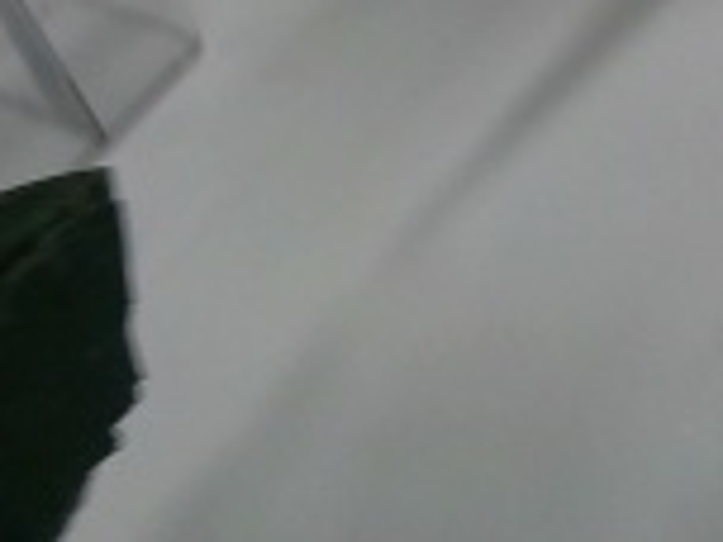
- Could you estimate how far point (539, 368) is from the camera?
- Approximately 0.223 m
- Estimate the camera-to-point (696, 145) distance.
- Approximately 0.246 m
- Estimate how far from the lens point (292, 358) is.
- Approximately 0.238 m
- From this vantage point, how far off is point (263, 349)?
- Approximately 0.241 m
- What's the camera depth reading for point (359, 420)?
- Approximately 0.226 m
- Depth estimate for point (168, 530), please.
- Approximately 0.223 m
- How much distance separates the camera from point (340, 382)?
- Approximately 0.232 m
